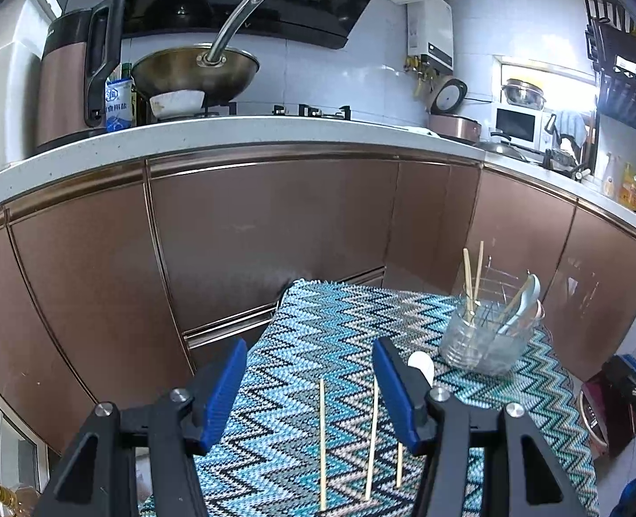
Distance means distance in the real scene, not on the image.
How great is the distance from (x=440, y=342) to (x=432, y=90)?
152.4 centimetres

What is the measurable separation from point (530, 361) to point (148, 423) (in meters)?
0.569

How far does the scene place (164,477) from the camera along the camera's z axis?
0.144 feet

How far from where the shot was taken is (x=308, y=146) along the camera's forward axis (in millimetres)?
476

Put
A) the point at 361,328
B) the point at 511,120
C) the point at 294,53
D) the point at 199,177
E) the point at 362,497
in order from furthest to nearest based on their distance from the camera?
the point at 511,120, the point at 294,53, the point at 361,328, the point at 199,177, the point at 362,497

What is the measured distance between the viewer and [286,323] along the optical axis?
1.556ft

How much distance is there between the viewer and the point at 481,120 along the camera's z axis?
130.3 cm

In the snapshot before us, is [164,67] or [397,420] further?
[164,67]

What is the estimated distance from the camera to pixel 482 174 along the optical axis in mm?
971

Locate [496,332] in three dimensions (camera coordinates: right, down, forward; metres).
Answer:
(0.262, 0.104, 0.324)

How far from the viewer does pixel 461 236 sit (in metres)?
1.067

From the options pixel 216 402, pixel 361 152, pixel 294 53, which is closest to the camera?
pixel 216 402

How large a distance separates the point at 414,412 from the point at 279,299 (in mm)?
531

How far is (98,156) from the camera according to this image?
267 mm

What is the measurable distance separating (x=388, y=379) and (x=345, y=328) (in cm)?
37.8

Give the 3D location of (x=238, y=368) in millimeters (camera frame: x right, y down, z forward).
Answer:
(-34, 47, 106)

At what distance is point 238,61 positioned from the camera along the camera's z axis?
1.533 feet

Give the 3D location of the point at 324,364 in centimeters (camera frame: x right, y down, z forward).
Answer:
(1.0, 16.0, 39.1)

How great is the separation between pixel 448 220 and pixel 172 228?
2.955 ft

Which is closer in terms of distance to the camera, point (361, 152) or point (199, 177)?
point (199, 177)

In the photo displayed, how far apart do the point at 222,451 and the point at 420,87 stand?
1785mm

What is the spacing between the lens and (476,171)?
3.103 ft

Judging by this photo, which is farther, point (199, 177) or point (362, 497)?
point (199, 177)
